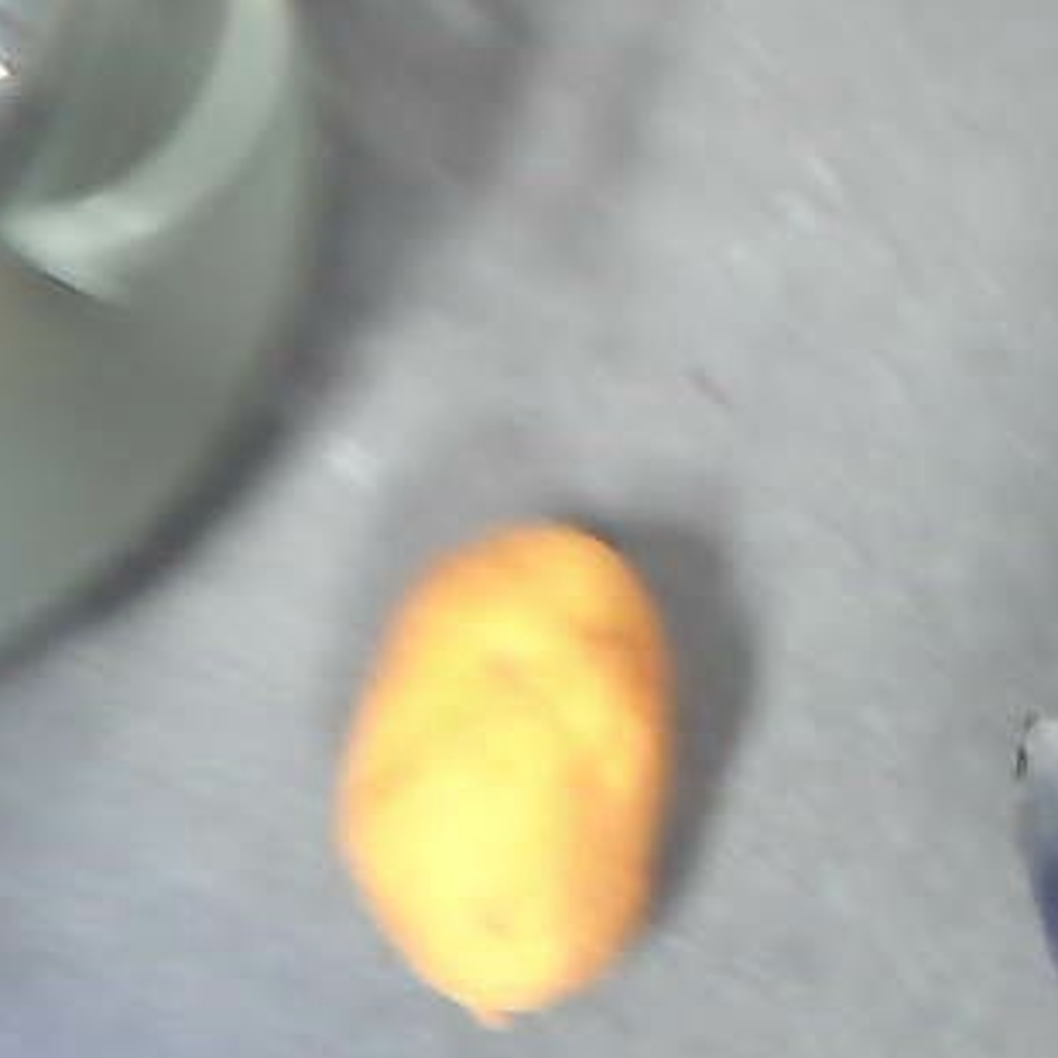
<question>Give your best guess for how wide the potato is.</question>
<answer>6.6 centimetres.</answer>
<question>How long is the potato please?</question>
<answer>9.4 centimetres.</answer>
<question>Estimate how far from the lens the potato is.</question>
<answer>28.9 centimetres.</answer>
